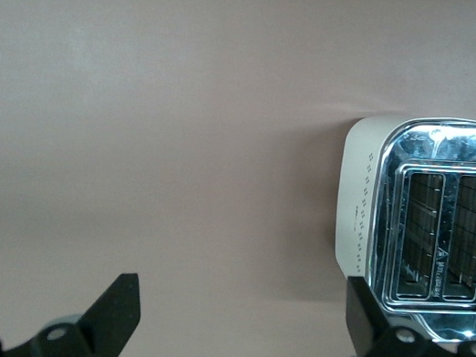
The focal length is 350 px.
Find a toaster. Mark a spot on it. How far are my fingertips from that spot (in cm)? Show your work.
Where the fingertips would meet: at (246, 283), depth ~ 16.4 cm
Toaster: at (428, 186), depth ~ 38.1 cm
Forward = object depth - fingertip depth = 38.1 - 16.4 = 21.7 cm
Right of the fingertips ~ 18.3 cm
Down from the fingertips ~ -2.6 cm
Distance = sqrt(forward**2 + right**2 + down**2) = sqrt(21.7**2 + 18.3**2 + (-2.6)**2) = 28.5 cm
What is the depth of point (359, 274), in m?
0.408
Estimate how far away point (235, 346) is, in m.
0.576
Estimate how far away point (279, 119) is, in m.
0.531
